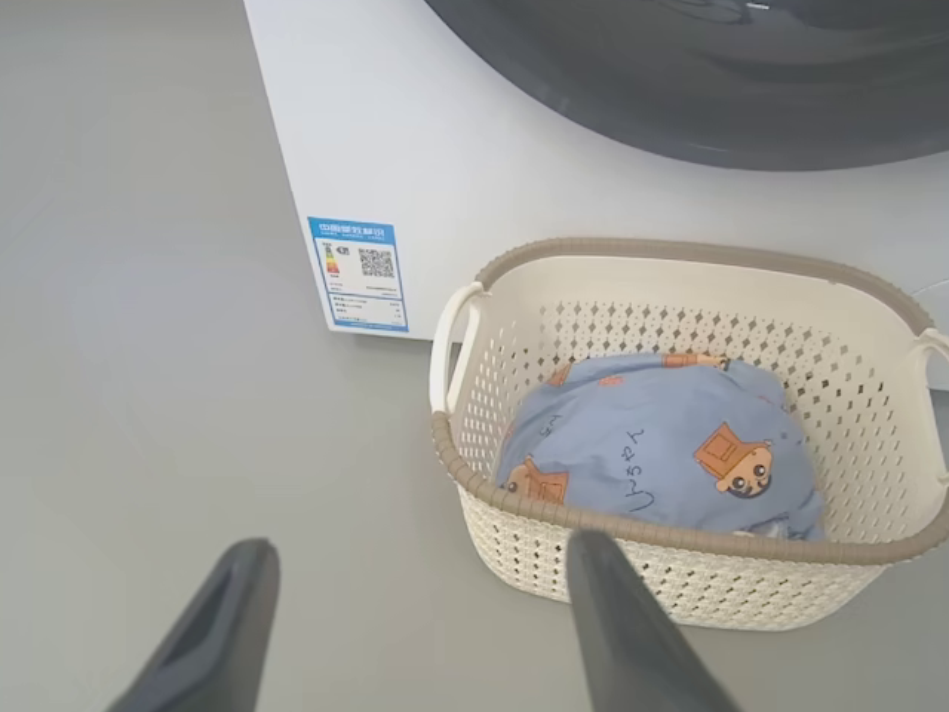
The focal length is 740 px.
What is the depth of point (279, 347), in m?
0.63
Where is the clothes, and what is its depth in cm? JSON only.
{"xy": [651, 457], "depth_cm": 45.2}
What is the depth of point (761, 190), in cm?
44.0
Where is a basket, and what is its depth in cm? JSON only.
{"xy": [681, 580], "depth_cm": 38.8}
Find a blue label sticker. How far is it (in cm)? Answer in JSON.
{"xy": [358, 275], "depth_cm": 55.6}
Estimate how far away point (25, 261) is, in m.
0.73
